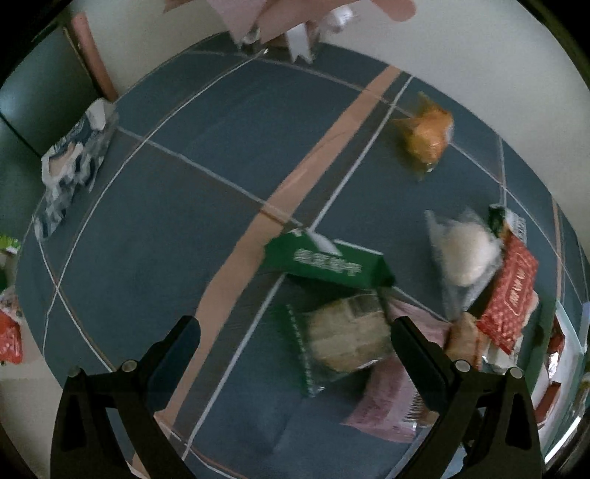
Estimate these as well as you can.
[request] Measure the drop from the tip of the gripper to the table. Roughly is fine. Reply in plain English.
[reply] The tips are 33 mm up.
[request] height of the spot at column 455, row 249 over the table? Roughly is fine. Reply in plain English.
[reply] Its height is 35 mm.
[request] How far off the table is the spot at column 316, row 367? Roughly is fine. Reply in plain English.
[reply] Its height is 25 mm.
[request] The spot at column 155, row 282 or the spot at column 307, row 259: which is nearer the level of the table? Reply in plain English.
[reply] The spot at column 155, row 282 is lower.
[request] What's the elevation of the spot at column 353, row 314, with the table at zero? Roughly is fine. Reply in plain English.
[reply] It's 22 mm up.
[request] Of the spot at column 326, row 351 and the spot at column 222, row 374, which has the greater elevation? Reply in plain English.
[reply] The spot at column 326, row 351 is higher.
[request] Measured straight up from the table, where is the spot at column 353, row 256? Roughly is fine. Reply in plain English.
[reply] It's 41 mm up.
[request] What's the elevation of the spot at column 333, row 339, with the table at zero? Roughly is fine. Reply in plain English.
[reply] Its height is 26 mm.
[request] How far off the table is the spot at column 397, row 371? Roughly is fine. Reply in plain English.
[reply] It's 29 mm up.
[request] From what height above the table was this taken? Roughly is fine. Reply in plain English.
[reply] The camera is at 168 mm.
